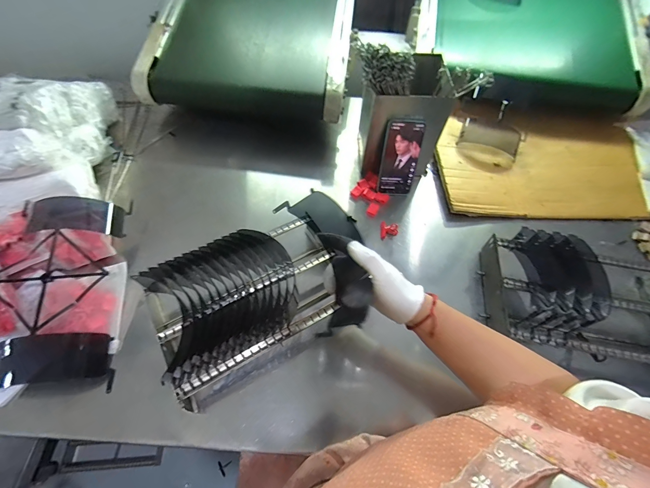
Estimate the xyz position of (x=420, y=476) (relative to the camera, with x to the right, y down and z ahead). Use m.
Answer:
(0.071, 0.172, 0.224)

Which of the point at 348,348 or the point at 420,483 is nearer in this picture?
the point at 420,483

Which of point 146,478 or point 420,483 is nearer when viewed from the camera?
point 420,483

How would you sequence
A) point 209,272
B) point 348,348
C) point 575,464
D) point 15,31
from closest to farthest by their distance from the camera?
point 575,464, point 209,272, point 348,348, point 15,31

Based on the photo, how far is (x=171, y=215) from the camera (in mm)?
625

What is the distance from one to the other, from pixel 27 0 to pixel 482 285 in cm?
190.0

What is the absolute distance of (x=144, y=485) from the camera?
1037 mm

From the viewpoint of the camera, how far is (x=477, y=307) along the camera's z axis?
550mm

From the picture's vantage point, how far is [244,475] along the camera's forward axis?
18.91 inches

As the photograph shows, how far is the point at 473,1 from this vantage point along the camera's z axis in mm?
857

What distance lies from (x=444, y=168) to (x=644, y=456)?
2.010 ft

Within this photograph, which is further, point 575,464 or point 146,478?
point 146,478

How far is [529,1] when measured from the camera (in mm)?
787

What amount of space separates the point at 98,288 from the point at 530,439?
1.974 ft

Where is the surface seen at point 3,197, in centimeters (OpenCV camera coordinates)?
(-58.8, -8.5, 55.5)

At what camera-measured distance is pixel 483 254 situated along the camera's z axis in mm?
603

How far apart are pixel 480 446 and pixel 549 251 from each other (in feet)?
1.37

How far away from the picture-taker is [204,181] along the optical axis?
635 millimetres

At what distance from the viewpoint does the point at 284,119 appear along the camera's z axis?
0.70 m

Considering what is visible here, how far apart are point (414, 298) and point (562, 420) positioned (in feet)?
0.54

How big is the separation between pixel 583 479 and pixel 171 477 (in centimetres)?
131.1

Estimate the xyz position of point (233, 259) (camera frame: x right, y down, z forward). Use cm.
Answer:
(-16.7, 2.9, 55.1)

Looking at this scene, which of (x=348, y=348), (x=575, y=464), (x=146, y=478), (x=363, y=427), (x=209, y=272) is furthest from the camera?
(x=146, y=478)
